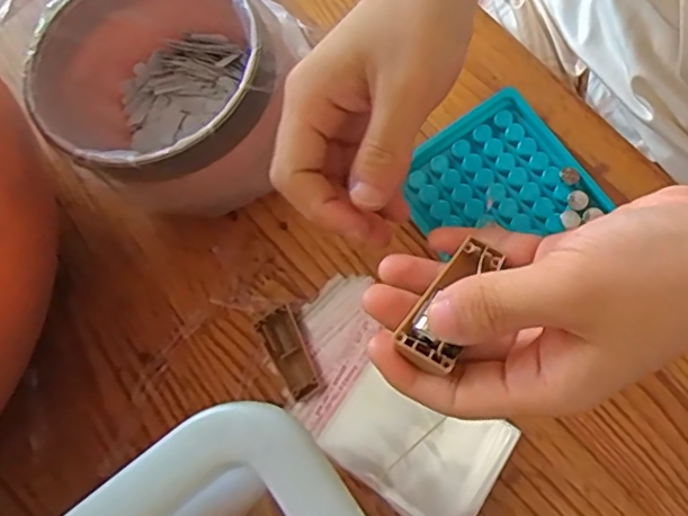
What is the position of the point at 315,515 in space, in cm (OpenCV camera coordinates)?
(-0.6, 8.1, 22.3)

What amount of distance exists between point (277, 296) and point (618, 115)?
0.228m

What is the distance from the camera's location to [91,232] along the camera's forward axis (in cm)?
41.0

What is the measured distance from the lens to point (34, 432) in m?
0.382

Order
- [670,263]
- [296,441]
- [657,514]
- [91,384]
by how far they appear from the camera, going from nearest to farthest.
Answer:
[670,263]
[296,441]
[657,514]
[91,384]

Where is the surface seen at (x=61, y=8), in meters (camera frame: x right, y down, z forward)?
(-0.139, -0.129, 0.348)

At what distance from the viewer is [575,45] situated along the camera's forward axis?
1.136ft

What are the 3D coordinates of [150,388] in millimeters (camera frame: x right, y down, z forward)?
(-95, 64, 374)

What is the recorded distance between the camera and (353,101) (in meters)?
0.238

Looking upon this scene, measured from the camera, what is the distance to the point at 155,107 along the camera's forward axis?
40.4 centimetres

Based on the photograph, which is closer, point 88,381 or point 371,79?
point 371,79

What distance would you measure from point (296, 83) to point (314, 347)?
0.160m

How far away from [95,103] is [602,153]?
29.2cm

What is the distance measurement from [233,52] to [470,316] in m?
0.261

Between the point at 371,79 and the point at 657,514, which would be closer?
the point at 371,79

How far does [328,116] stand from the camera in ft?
0.786

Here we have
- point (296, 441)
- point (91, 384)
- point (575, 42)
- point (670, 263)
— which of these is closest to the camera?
point (670, 263)

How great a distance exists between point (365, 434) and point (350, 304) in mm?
105

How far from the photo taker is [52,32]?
348 millimetres

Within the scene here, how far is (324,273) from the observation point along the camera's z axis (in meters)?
0.368

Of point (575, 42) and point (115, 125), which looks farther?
point (115, 125)

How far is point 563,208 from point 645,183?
5.2cm

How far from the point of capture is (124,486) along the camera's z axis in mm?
239
